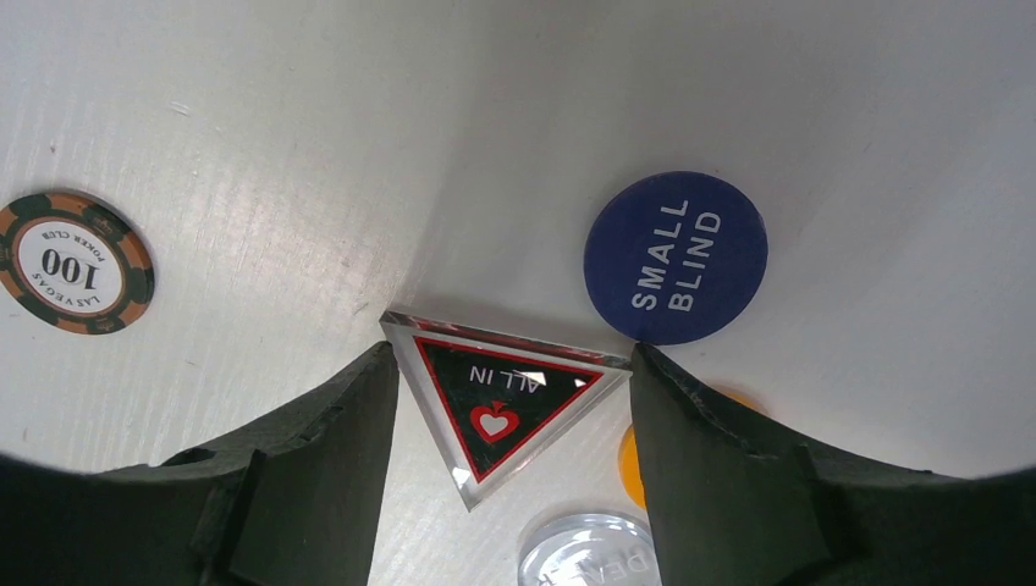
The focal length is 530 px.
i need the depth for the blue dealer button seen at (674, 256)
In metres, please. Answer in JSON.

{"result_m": 0.137}

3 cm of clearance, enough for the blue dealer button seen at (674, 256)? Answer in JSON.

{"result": false}

